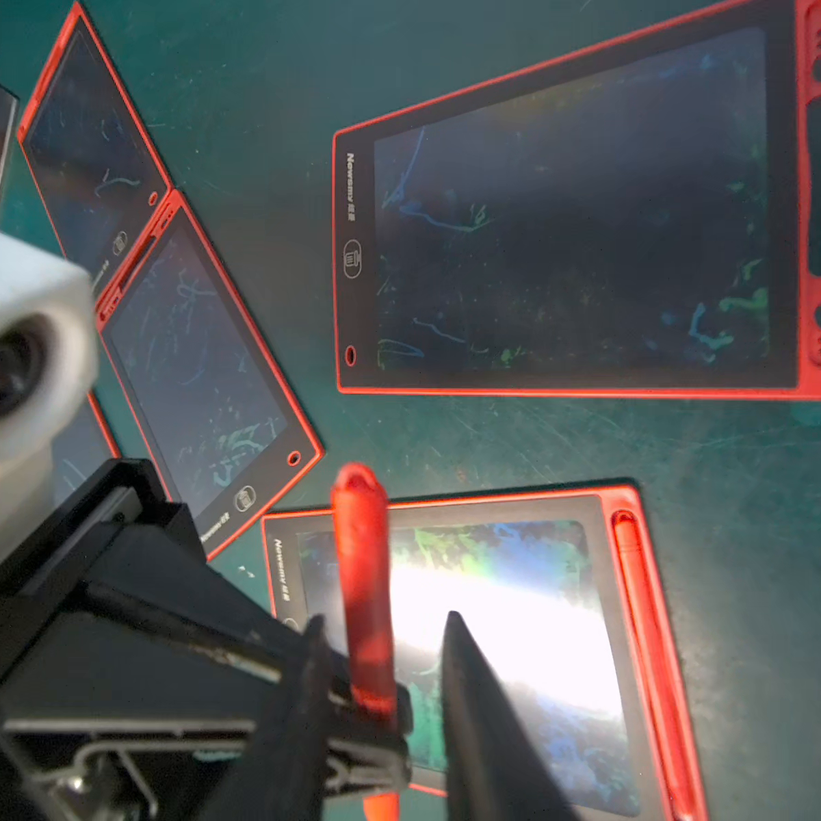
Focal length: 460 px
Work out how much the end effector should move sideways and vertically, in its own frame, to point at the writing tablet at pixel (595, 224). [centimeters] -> right 9.3 centimeters, up 5.8 centimeters
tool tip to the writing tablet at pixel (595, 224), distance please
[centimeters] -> ~18.9 centimeters
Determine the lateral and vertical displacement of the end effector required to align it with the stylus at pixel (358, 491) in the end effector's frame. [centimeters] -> left 0.8 centimeters, up 3.4 centimeters
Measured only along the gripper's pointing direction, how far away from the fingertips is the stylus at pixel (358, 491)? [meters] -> ~0.007 meters
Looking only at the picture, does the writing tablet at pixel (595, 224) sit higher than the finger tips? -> yes
